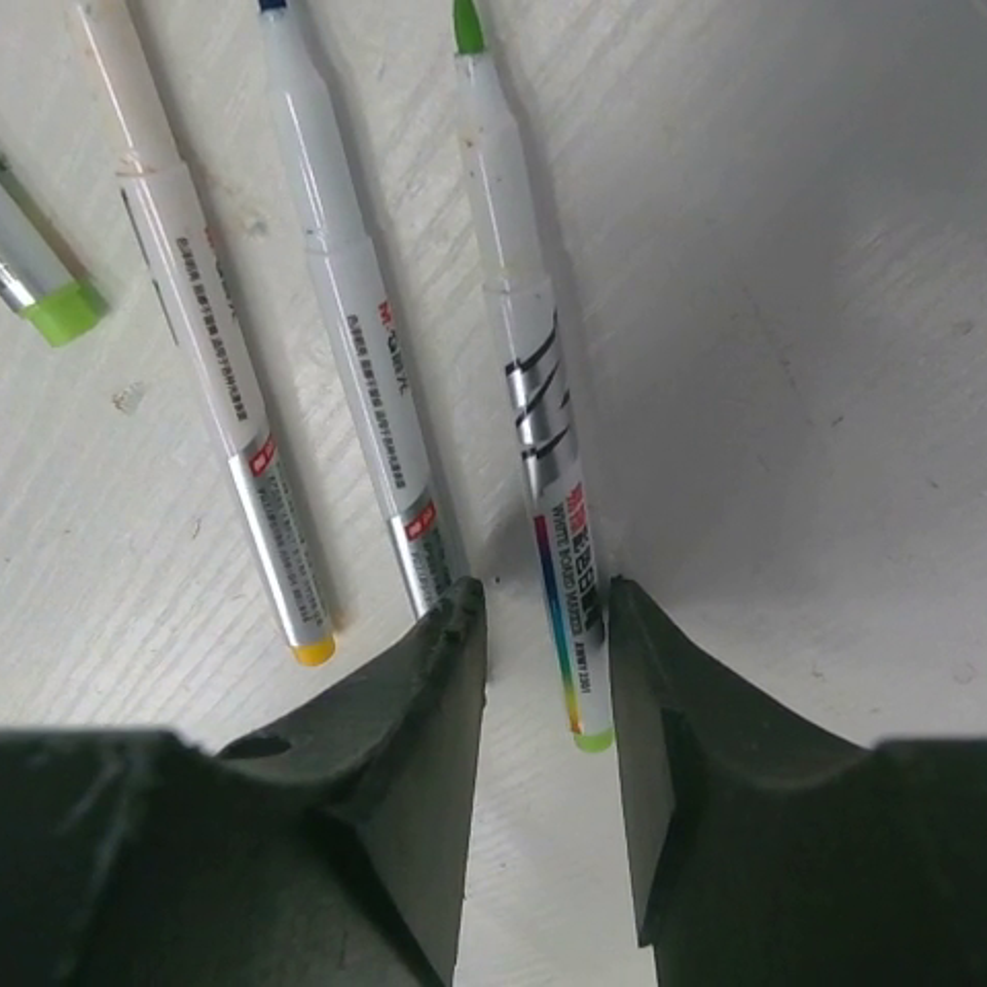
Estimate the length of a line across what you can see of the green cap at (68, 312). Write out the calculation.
Real size ≈ 1.1 cm
Endpoints: (38, 330), (97, 297)
Size in pixels = √((97 − 38)² + (330 − 297)²) = 68 px
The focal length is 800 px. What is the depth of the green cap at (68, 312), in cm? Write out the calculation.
Distance = focal length × real size ÷ size in pixels = 800 × 1.1 ÷ 68 = 12.9 cm
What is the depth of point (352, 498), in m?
0.150
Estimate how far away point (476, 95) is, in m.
0.100
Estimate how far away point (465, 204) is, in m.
0.112
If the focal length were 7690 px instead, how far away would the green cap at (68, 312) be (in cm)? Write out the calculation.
Distance = focal length × real size ÷ size in pixels = 7690 × 1.1 ÷ 68 = 124.4 cm
